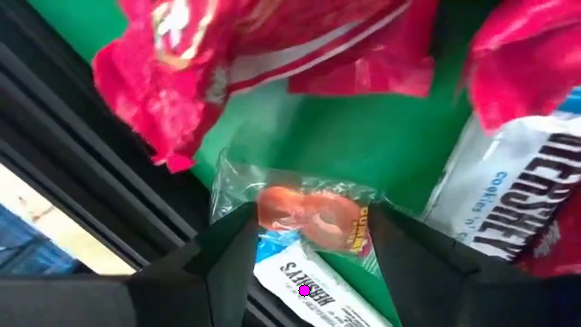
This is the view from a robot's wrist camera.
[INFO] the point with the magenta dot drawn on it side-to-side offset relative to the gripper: left: 0.4 cm
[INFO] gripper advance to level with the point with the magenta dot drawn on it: 1.3 cm
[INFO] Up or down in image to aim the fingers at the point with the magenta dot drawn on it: down
